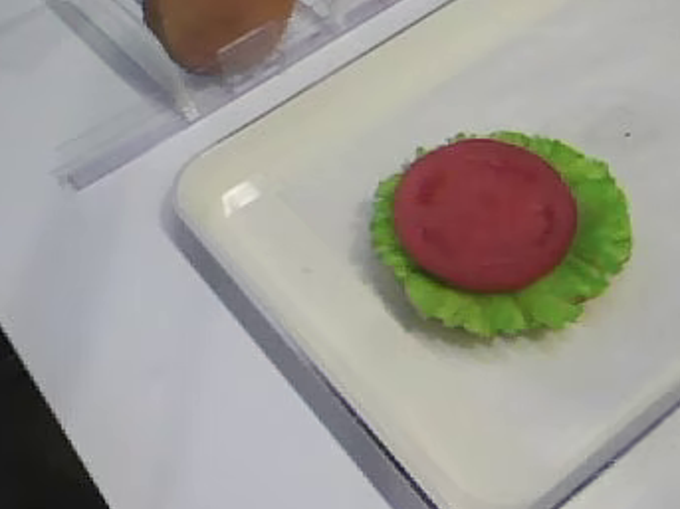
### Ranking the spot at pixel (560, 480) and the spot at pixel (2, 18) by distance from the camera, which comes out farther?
spot at pixel (2, 18)

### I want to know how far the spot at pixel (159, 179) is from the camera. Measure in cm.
52.4

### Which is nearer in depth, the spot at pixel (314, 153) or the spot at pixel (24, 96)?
spot at pixel (314, 153)

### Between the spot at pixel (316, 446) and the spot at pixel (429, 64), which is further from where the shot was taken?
spot at pixel (429, 64)

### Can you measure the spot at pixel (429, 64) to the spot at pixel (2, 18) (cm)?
30.0

